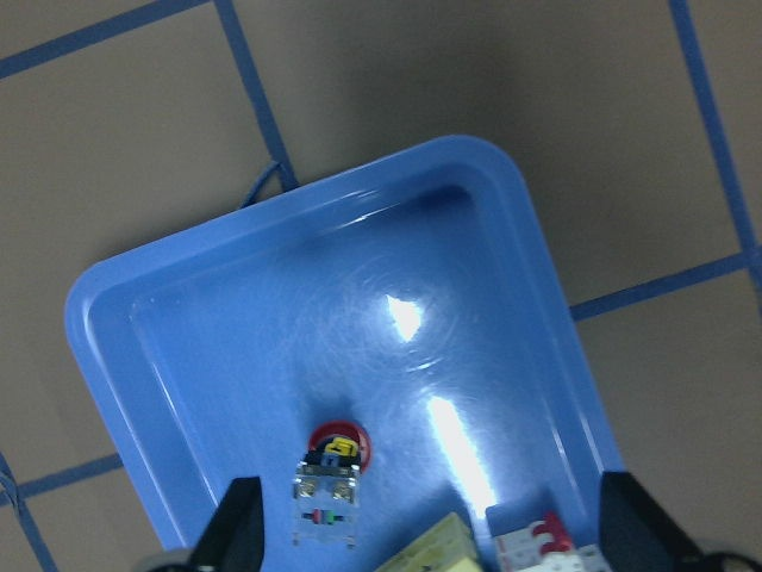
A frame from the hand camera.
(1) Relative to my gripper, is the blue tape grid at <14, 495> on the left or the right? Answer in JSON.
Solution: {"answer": "left"}
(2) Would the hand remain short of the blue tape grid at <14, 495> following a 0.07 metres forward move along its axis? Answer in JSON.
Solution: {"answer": true}
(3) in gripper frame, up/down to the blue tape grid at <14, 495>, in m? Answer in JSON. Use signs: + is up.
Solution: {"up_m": -0.078}
